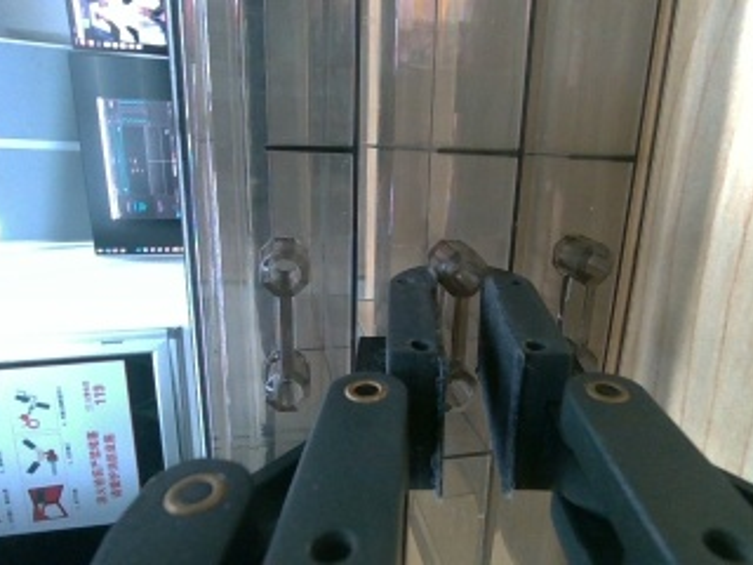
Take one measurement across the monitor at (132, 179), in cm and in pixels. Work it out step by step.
True span ≈ 64.0 cm
Edges: (117, 54), (142, 252)
Span in pixels = √((142 − 117)² + (252 − 54)²) = 200 px
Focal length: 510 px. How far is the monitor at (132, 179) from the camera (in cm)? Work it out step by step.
Distance from the camera = focal length × true span / span in pixels = 510 × 64.0 / 200 = 163.2 cm
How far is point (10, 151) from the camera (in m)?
1.686
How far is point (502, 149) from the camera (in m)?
0.093
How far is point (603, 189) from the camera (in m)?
0.101
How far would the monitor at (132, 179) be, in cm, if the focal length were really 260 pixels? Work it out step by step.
Distance from the camera = focal length × true span / span in pixels = 260 × 64.0 / 200 = 83.2 cm
